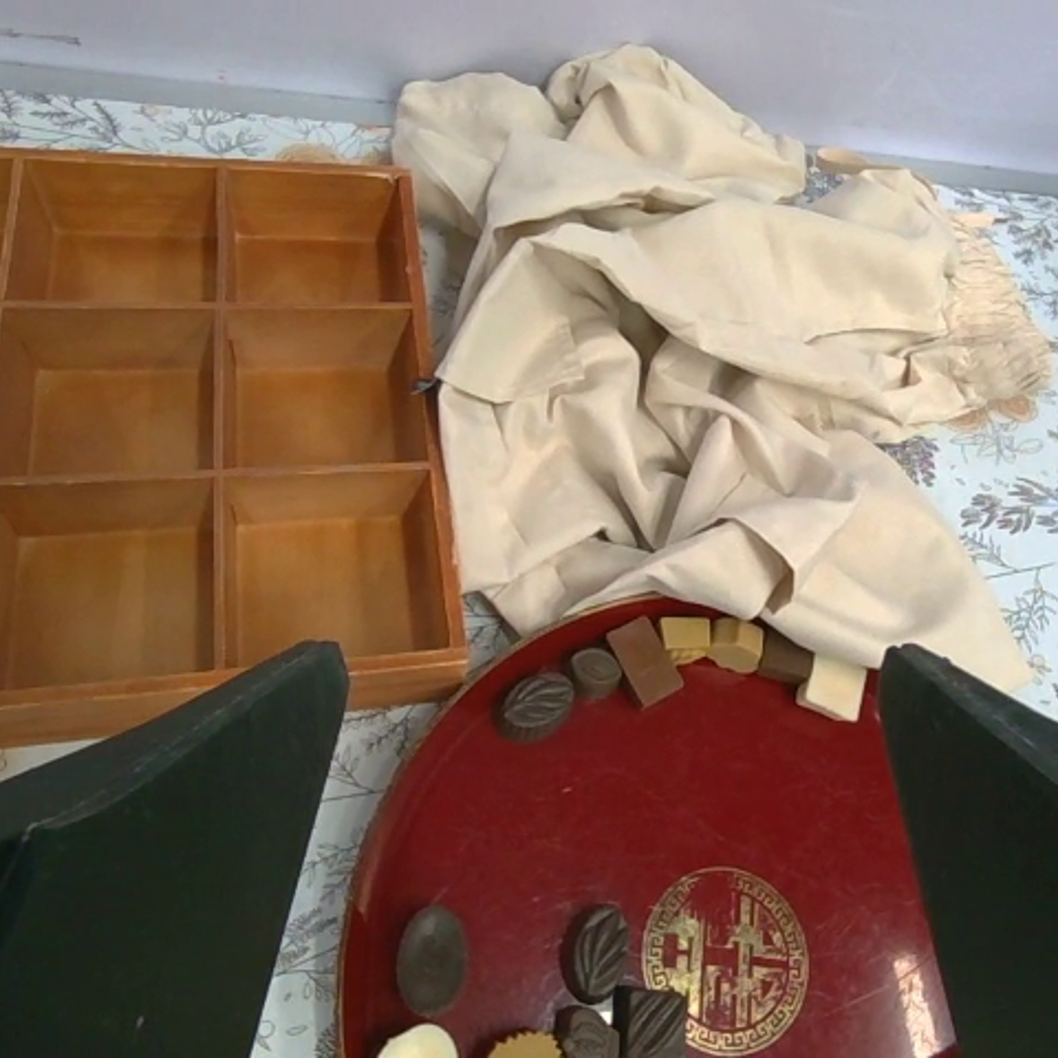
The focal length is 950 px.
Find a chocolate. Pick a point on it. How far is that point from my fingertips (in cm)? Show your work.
Where the fingertips would meet: pixel (612, 659), depth: about 14.9 cm
Chocolate: pixel (598, 931), depth: about 36.1 cm
Ahead = object depth - fingertip depth = 36.1 - 14.9 = 21.2 cm
Right of the fingertips: about -0.9 cm
Down from the fingertips: about 13.1 cm
Total distance = sqrt(ahead^2 + right^2 + down^2) = sqrt(21.2^2 + (-0.9)^2 + 13.1^2) = 24.9 cm
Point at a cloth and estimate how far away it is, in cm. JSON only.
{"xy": [715, 336], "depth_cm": 44.4}
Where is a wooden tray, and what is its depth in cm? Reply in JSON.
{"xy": [203, 490], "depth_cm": 37.5}
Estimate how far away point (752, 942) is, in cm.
38.4
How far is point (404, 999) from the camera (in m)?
0.330
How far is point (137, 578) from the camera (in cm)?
38.8
